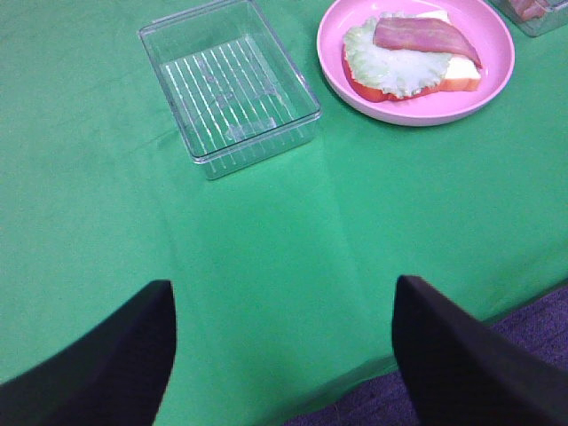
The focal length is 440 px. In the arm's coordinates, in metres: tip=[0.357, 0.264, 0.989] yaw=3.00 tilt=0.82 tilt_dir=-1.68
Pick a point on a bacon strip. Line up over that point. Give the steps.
Bacon strip: pixel (424, 35)
Going straight down, the gripper lands at: (284, 375)
Gap right in the image ≈ 0.151 m
Gap up in the image ≈ 0.344 m
Image right, in the arm's axes = (cos(yaw), sin(yaw)) = (cos(3.00), sin(3.00)) = (-0.990, 0.141)
Image up, in the arm's axes = (-sin(yaw), cos(yaw)) = (-0.141, -0.990)
Move = gap right · image right + gap up · image up = 0.151 · (-0.990, 0.141) + 0.344 · (-0.141, -0.990) = (-0.198, -0.319) m
Goal = tip + move = (0.357, 0.264) + (-0.198, -0.319) = (0.159, -0.055) m
Distance to move = √((-0.198)² + (-0.319)²) = 0.375 m
Lined up to begin with (within 0.02 m)? 0.375 ≥ 0.02, so no
